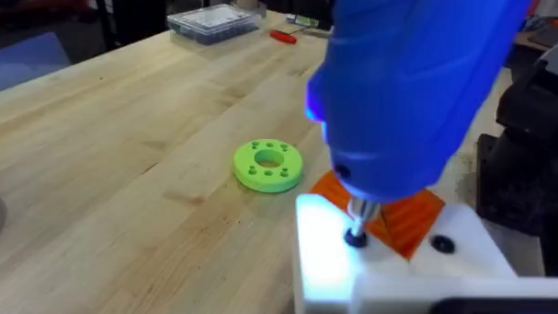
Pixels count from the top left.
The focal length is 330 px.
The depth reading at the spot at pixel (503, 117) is 15.1 inches.
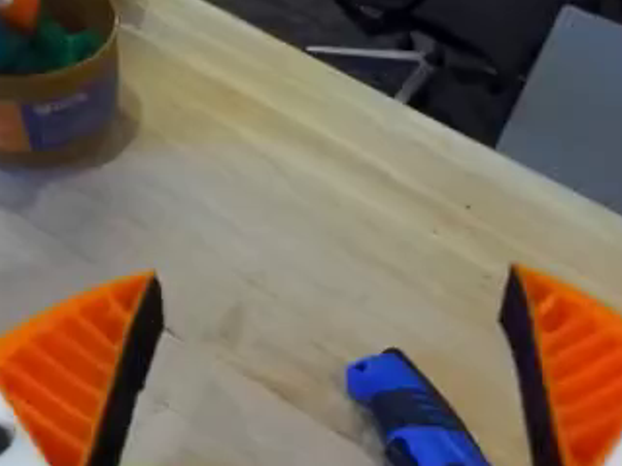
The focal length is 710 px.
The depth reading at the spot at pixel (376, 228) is 22.0 inches.
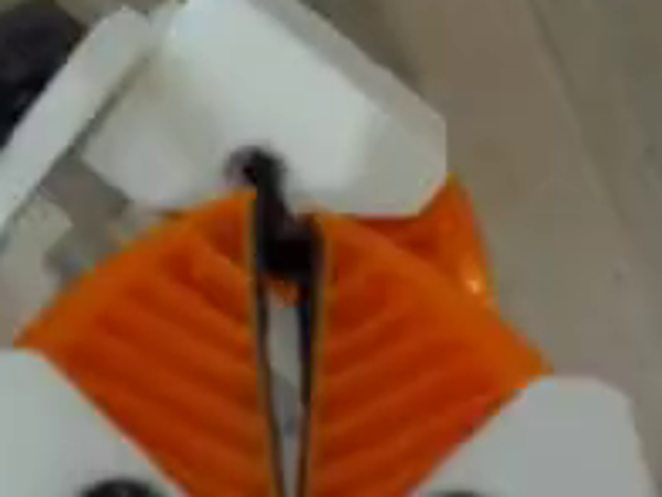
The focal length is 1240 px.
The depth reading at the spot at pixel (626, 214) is 14.9 inches.
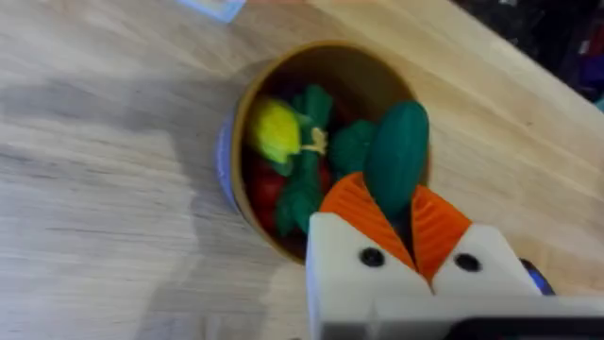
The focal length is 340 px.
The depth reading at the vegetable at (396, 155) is 6.2 inches.
